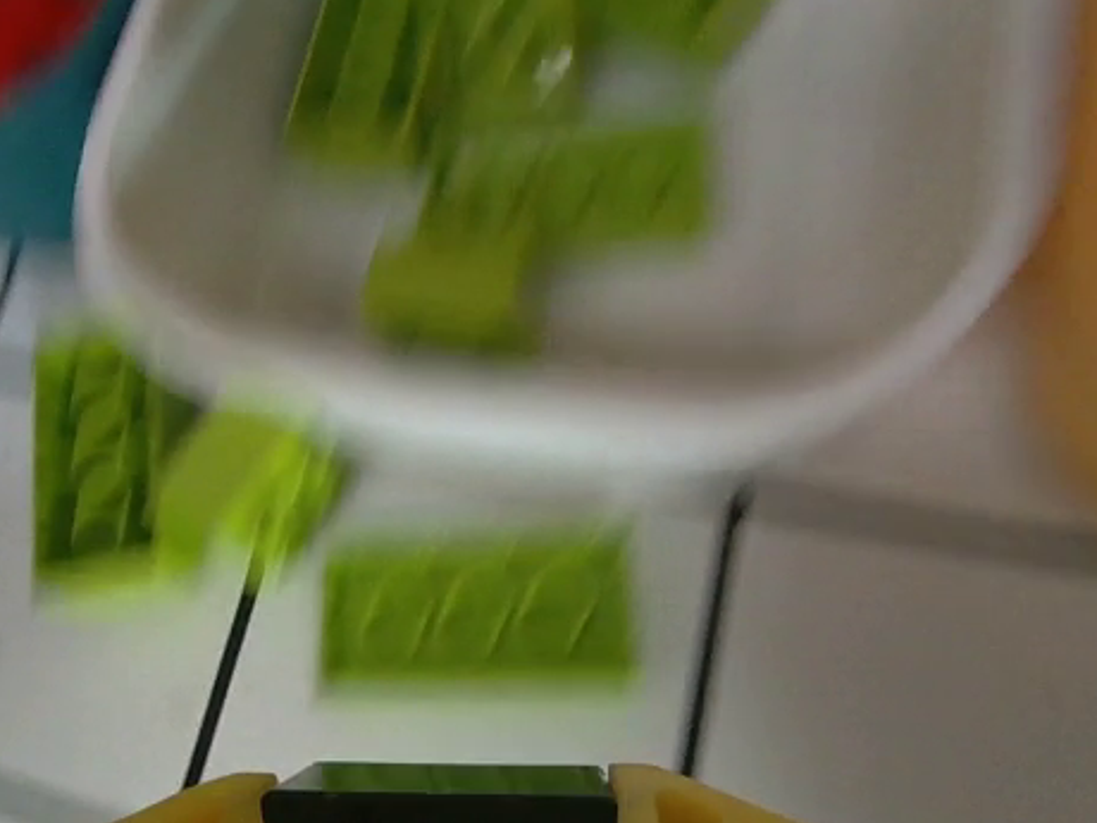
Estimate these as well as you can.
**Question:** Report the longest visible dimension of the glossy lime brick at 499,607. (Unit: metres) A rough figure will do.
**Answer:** 0.06 metres

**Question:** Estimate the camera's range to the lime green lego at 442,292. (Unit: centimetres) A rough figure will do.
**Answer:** 19 centimetres

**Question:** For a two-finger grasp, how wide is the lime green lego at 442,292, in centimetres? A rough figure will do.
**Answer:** 2 centimetres

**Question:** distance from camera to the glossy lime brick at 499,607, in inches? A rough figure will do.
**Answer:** 7 inches

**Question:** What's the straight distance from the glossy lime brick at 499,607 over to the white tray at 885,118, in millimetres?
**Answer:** 140 millimetres

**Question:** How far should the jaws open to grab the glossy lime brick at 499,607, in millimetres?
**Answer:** 28 millimetres

